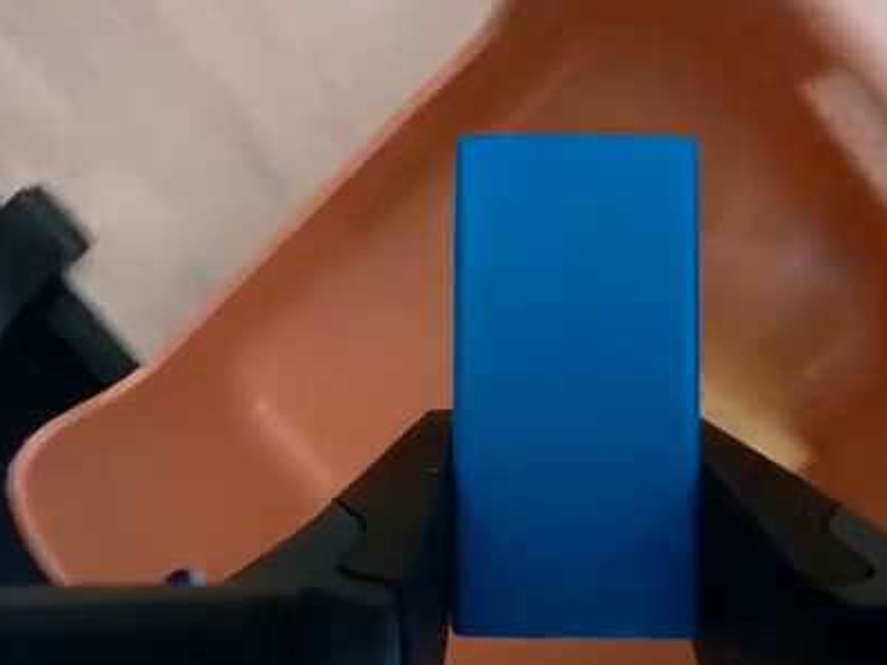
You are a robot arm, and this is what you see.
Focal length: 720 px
Query: I'd like to know the width of the longer blue bar at pixel (x=576, y=203). I need it in centimeters.
Result: 2.8 cm
Query: What is the depth value of the longer blue bar at pixel (x=576, y=203) in centimeters?
Result: 8.6 cm
Query: real length of the longer blue bar at pixel (x=576, y=203) in centimeters?
Result: 5.9 cm
